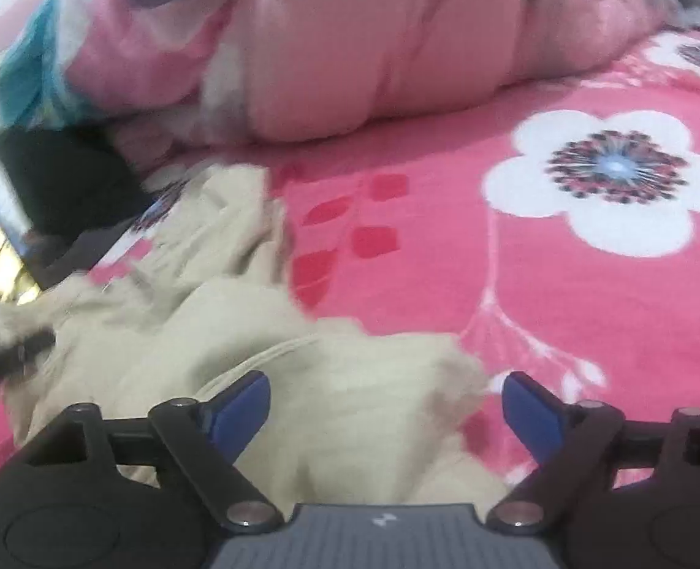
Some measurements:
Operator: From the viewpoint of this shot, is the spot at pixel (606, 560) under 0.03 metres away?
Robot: No
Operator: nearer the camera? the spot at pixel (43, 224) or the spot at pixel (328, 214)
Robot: The spot at pixel (328, 214)
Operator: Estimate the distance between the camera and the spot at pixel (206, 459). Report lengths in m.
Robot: 0.073 metres
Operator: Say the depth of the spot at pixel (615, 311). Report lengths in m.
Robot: 0.230 metres
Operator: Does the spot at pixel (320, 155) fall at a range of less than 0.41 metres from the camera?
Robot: No
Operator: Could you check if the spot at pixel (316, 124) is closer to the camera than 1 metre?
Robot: Yes
